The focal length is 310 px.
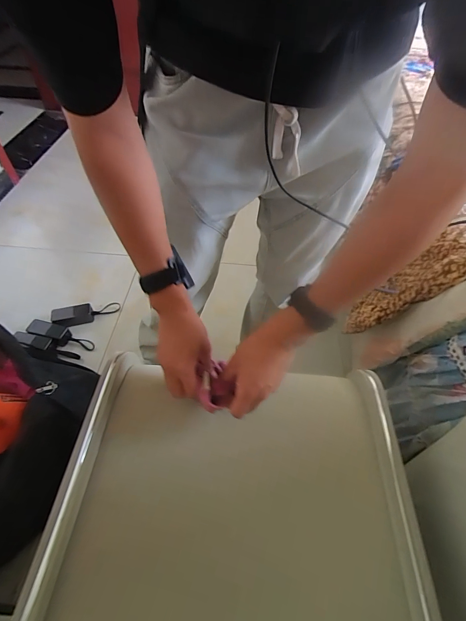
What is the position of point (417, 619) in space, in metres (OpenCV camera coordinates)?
(0.195, 0.328, 0.331)

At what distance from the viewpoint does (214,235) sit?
0.54 m

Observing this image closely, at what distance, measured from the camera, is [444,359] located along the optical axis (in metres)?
0.56

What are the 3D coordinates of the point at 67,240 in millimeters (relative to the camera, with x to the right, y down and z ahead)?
(-859, -364, 1626)

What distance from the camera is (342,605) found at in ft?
1.51

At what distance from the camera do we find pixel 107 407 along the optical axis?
0.46 meters

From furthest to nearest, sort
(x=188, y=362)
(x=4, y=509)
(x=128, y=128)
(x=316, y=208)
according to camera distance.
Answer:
(x=4, y=509), (x=316, y=208), (x=188, y=362), (x=128, y=128)

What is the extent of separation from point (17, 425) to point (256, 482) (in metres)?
0.50

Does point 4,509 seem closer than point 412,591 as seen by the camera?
No

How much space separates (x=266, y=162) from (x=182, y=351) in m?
0.29

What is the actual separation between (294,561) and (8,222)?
1.64m

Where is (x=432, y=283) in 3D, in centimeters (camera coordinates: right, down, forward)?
(37.0, -4.9, 57.9)

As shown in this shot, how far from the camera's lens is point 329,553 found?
1.653ft

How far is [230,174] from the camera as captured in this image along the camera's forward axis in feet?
1.47

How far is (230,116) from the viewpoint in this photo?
0.41 m

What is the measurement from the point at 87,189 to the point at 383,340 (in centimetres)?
170.8

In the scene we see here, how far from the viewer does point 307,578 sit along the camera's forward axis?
0.50 metres

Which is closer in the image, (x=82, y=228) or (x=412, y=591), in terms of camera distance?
(x=412, y=591)

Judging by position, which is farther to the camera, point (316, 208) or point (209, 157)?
point (316, 208)

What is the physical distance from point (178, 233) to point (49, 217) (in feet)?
4.62

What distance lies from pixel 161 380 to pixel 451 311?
54.0 cm

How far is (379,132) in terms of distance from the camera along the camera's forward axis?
0.44 meters

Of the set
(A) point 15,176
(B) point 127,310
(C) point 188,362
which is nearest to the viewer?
(C) point 188,362
